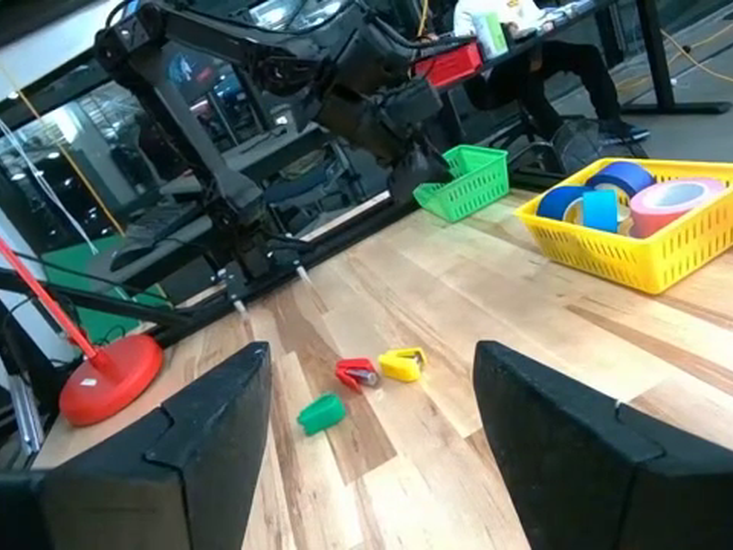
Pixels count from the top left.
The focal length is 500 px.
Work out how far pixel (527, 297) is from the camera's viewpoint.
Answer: That's 45.5 cm.
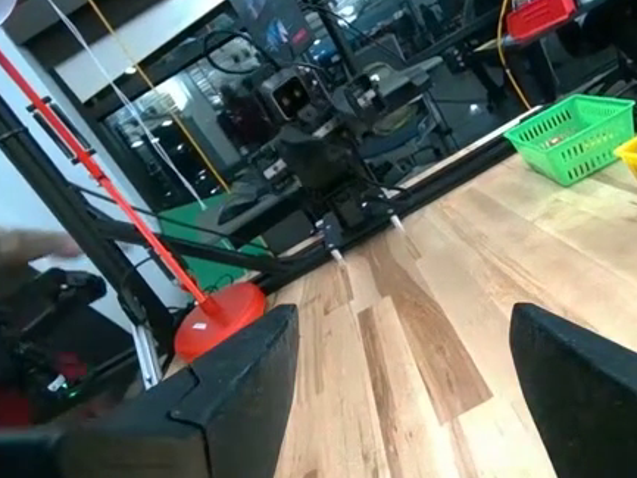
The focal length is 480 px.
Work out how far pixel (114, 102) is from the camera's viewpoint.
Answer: That's 336.7 cm.
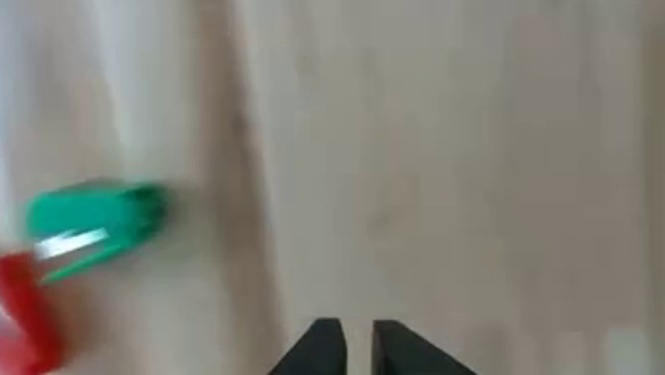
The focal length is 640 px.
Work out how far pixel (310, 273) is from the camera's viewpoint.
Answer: That's 16.4 cm.
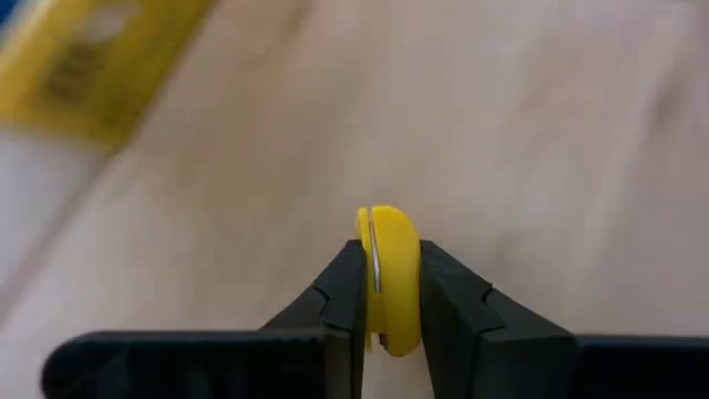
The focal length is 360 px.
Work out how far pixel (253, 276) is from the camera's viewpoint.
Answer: That's 12.4 cm.
